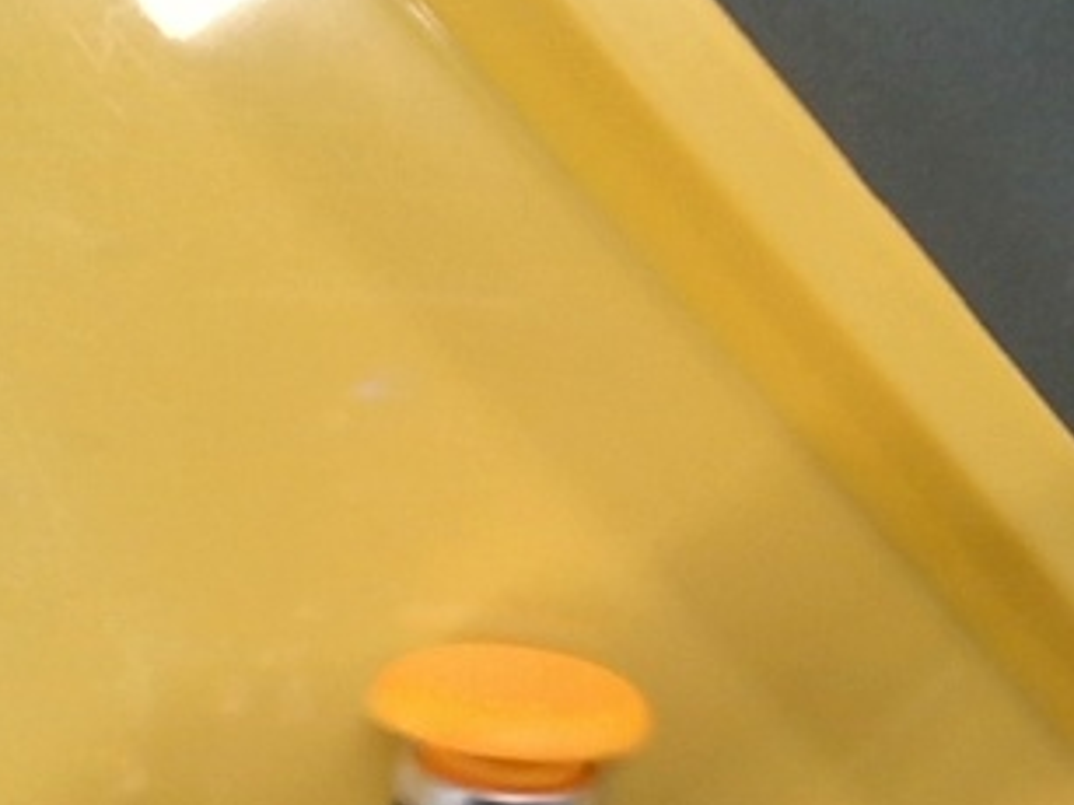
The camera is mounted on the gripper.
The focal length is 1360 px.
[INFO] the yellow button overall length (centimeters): 3.8
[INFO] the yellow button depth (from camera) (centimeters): 18.1
